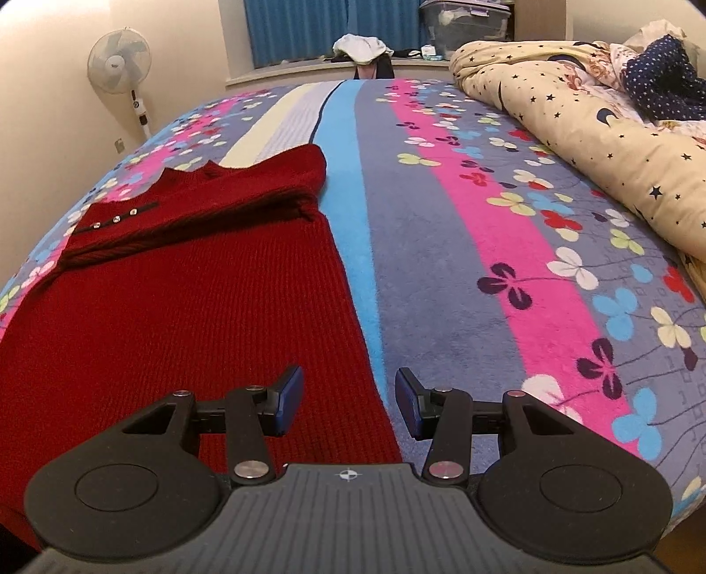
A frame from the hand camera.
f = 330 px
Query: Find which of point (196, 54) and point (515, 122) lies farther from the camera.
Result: point (196, 54)
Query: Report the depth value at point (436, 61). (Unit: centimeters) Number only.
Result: 168.9
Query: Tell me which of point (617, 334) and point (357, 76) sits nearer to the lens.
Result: point (617, 334)
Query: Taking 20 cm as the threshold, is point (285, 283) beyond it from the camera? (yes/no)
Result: Yes.
